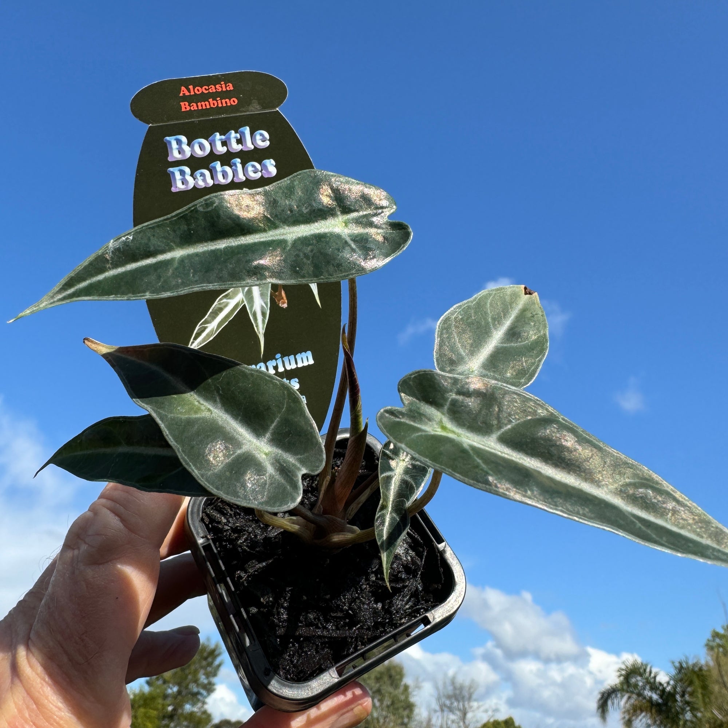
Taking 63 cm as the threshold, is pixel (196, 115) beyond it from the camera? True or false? false
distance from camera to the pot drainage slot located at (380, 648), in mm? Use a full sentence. From where the picture was taken, the pot drainage slot located at (380, 648) is about 267 mm away.
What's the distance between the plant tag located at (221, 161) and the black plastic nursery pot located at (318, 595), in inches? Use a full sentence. The distance from the plant tag located at (221, 161) to the black plastic nursery pot located at (318, 595) is 5 in.
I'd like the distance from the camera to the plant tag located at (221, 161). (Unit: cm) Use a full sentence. The camera sees the plant tag located at (221, 161) at a depth of 26 cm.
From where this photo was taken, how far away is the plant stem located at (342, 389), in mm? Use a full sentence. The plant stem located at (342, 389) is at a depth of 256 mm.
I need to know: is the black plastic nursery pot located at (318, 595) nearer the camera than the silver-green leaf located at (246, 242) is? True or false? false
